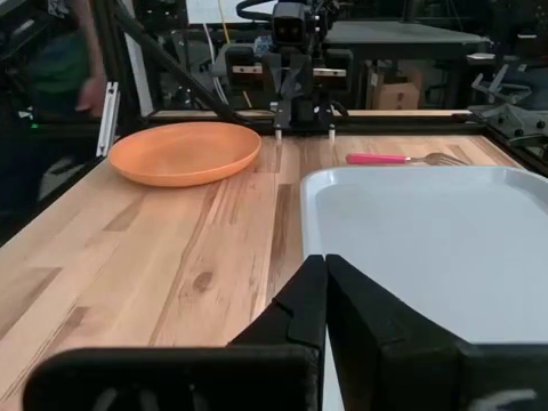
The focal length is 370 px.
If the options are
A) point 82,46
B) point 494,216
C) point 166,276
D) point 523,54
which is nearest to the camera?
point 166,276

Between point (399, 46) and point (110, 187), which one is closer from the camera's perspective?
point (110, 187)

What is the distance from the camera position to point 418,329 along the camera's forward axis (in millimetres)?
62

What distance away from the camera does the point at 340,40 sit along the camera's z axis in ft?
3.48

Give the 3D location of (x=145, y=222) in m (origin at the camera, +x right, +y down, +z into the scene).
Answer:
(-0.165, 0.021, 0.483)

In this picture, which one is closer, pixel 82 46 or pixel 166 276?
pixel 166 276

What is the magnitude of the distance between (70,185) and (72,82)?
0.33 metres

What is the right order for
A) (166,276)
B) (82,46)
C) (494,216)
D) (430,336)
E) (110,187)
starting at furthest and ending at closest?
(82,46) > (110,187) > (494,216) > (166,276) > (430,336)

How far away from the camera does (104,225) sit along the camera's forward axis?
1.564ft

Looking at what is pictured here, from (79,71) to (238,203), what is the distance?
1.710ft

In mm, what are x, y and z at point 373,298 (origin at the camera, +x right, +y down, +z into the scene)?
(21, 19, 75)

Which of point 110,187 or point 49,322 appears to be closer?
point 49,322

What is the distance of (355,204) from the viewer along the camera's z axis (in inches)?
19.61

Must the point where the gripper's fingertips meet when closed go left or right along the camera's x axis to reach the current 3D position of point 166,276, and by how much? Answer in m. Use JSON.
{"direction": "left", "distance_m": 0.126}

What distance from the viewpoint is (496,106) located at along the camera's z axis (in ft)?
11.71

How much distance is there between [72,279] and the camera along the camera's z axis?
1.270 ft

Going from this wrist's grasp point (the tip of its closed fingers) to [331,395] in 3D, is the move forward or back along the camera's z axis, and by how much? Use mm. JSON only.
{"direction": "forward", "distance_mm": 154}

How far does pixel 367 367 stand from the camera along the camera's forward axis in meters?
0.06

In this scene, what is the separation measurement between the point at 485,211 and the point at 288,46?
1.183 feet

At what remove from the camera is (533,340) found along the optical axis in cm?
29.2

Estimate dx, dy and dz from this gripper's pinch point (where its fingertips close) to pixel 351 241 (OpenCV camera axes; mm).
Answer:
(74, 23, 316)

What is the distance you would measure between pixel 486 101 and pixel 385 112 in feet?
11.23

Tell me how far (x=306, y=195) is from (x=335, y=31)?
978 mm

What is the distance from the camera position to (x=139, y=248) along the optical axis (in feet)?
1.42

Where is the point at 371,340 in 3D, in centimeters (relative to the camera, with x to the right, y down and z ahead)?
(1.7, 2.3, 6.1)

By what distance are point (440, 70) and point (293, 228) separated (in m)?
3.34

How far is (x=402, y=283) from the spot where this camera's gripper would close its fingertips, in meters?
0.28
